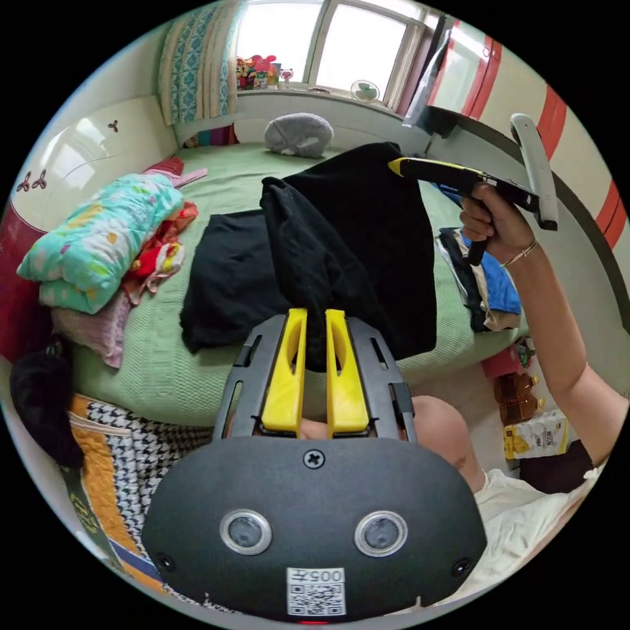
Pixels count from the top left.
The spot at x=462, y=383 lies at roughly 104.3 cm from the camera.
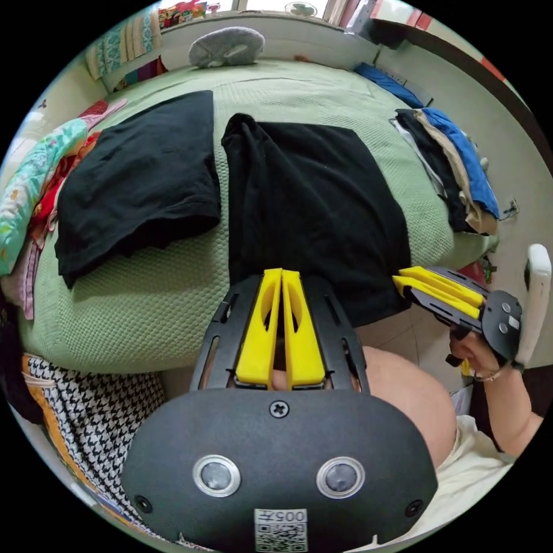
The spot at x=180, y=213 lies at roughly 16.1 cm from the camera.
